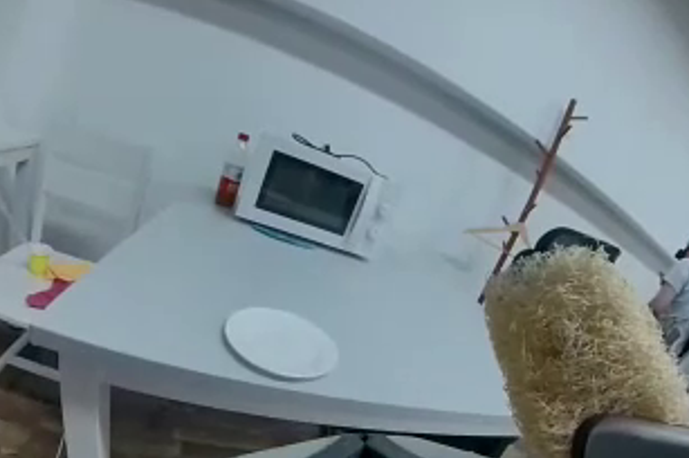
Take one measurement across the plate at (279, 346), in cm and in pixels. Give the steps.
True size ≈ 15.5 cm
Edges: (224, 322), (334, 366)
Size in the image = √((334 - 224)² + (366 - 322)²) = 118 px
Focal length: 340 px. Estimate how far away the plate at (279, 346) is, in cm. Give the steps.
Distance = focal length × true size / size in the image = 340 × 15.5 / 118 = 44.7 cm
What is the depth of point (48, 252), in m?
0.80
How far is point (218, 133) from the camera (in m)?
1.20
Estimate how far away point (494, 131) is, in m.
1.49
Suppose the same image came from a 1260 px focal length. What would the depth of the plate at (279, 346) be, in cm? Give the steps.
Distance = focal length × true size / size in the image = 1260 × 15.5 / 118 = 165.5 cm
